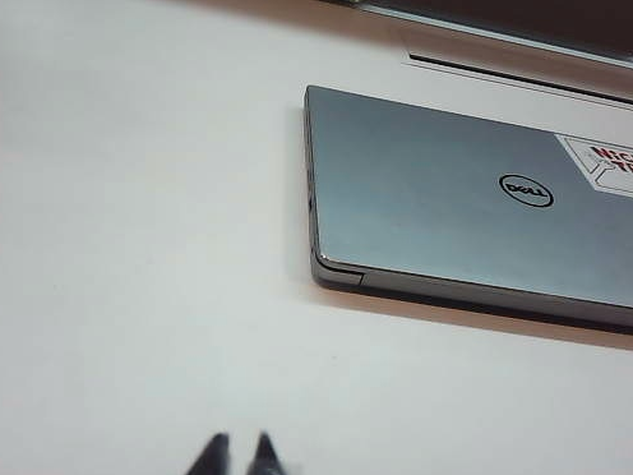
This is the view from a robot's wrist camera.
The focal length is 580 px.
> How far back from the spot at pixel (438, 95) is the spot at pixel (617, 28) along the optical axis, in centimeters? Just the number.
17.8
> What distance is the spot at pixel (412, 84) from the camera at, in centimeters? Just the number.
59.9
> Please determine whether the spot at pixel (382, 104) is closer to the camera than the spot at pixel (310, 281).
Nope
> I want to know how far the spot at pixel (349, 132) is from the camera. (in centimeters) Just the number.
44.5
